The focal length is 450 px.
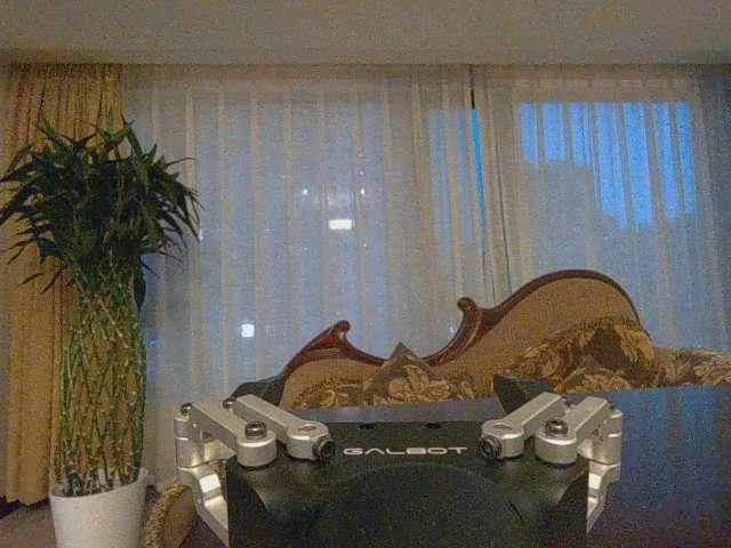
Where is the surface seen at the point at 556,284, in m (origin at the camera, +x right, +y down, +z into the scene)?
(0.868, 0.024, 2.054)

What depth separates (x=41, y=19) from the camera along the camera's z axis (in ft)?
6.593

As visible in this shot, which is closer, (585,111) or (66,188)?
(66,188)

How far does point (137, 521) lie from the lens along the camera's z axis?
67.55 inches

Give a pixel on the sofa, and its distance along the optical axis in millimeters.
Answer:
(501, 359), 1936 millimeters

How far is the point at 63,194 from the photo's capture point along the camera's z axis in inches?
65.35

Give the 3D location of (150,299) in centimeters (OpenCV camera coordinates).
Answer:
(-120.7, 11.2, 249.6)

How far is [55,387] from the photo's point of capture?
2.238 meters

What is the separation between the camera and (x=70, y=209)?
5.477 feet

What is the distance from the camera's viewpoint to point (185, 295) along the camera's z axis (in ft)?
8.364

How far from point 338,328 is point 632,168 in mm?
2206

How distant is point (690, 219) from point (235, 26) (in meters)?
2.885

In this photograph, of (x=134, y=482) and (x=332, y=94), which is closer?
(x=134, y=482)

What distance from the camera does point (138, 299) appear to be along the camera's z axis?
1.979 m

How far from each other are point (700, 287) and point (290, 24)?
9.258 feet

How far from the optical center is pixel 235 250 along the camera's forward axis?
2.606 meters

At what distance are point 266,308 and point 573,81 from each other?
2.396 m

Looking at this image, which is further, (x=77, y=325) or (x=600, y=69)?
(x=600, y=69)
